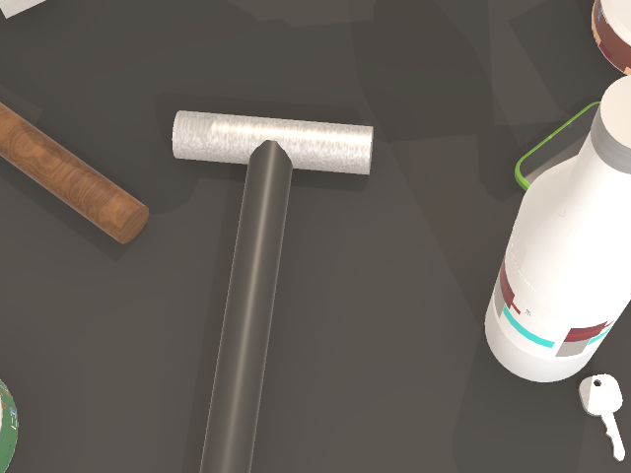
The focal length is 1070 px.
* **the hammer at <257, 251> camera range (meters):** 0.563
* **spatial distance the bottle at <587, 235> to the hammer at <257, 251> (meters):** 0.207
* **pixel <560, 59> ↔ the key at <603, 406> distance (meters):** 0.211
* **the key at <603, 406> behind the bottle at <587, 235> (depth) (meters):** 0.139
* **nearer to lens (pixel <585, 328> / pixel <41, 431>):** pixel <585, 328>
